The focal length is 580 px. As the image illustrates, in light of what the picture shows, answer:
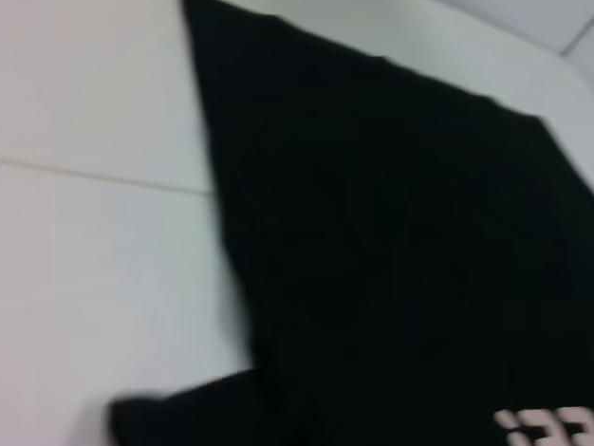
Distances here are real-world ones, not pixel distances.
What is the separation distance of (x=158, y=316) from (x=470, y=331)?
22.3 cm

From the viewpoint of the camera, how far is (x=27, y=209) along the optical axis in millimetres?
305

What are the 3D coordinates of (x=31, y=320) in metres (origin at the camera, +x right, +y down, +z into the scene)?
(-0.120, 0.044, 0.262)

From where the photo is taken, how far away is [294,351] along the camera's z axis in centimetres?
32.0

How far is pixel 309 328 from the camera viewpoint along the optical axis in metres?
0.337

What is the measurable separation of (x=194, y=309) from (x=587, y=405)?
0.292 meters

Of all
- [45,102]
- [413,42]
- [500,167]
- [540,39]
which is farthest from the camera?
[540,39]

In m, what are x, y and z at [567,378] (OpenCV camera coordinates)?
(0.196, 0.113, 0.424)

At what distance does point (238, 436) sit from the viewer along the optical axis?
0.267 m

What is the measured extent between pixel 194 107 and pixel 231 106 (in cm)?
3.3

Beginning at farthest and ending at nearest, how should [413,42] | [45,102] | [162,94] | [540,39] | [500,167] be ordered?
[540,39]
[413,42]
[500,167]
[162,94]
[45,102]

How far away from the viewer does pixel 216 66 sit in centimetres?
50.2

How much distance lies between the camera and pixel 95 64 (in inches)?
16.73

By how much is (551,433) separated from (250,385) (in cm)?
21.0

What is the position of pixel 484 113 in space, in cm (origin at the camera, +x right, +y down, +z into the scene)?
(23.4, -13.7, 73.2)

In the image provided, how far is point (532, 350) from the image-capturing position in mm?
427

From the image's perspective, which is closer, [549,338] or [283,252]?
[283,252]

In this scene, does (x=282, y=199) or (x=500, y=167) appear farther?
(x=500, y=167)

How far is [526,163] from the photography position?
680 mm

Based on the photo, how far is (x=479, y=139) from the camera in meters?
0.665

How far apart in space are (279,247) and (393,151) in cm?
21.4

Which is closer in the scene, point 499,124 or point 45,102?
point 45,102

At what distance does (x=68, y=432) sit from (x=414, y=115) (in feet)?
1.609
